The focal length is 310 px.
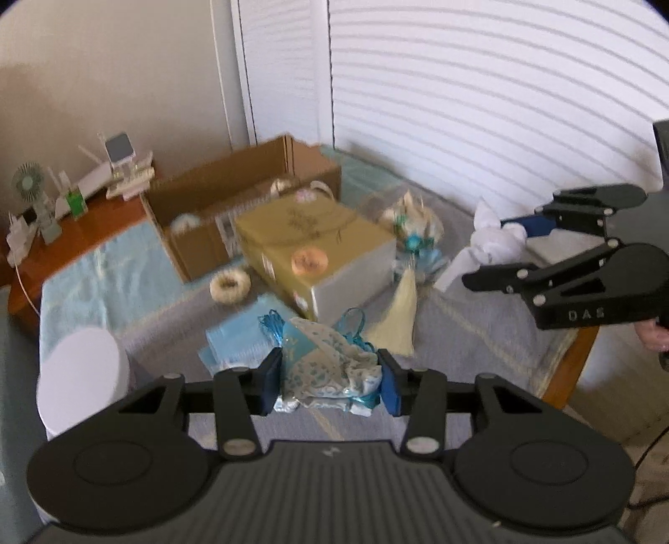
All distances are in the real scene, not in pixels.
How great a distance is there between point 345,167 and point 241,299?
297 millimetres

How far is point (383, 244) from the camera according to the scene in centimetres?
26.3

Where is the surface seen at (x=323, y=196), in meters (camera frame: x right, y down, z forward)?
(-0.008, -0.090, 0.317)

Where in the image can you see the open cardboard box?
[247,200]

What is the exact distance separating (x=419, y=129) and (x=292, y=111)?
1.389ft

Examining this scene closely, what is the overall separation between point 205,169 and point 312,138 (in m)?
0.38

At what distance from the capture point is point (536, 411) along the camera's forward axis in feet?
0.22

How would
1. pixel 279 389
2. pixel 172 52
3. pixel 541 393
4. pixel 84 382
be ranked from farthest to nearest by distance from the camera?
pixel 172 52 > pixel 541 393 > pixel 84 382 > pixel 279 389

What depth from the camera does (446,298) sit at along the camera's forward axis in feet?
0.95

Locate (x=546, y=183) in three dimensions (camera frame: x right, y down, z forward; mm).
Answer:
(252, -116, 286)

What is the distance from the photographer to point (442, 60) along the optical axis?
12.02 inches

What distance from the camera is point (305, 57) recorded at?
1.756ft

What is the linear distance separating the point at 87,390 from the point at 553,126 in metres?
0.49

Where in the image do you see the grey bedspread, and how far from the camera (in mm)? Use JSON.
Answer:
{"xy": [481, 329], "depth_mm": 263}

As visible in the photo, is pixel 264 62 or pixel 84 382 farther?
pixel 264 62

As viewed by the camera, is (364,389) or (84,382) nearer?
(364,389)

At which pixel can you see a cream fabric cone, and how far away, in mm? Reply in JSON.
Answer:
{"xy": [399, 318], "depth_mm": 267}

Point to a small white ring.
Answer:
(228, 283)

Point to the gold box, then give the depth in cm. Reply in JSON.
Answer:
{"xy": [317, 255], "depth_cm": 25.3}

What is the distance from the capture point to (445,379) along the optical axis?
9.2 centimetres

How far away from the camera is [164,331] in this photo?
281mm

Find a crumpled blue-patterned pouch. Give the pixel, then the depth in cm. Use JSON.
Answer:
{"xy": [330, 367], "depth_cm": 12.7}

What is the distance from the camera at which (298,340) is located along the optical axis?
0.14 meters
